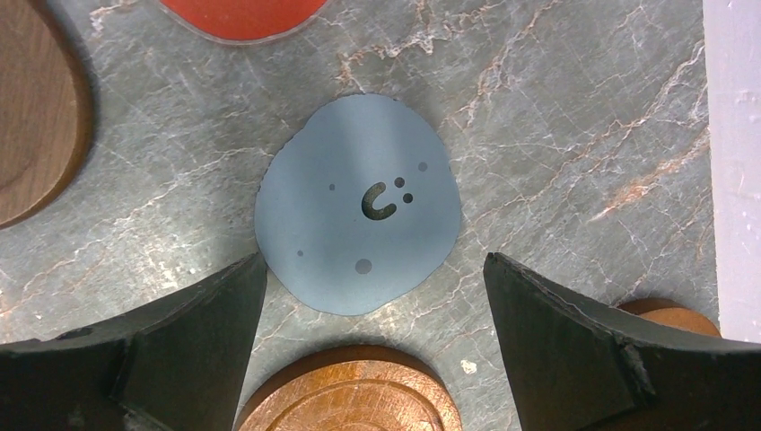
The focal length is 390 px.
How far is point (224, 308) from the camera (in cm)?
10.9
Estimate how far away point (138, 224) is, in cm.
14.0
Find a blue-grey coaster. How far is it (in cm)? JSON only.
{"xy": [357, 210], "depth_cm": 15.4}
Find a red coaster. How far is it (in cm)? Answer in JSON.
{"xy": [236, 20], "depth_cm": 13.0}
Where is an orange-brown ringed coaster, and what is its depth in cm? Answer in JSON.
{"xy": [659, 310], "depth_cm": 19.5}
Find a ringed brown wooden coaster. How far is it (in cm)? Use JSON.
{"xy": [357, 388], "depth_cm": 16.7}
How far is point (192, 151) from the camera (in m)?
0.14
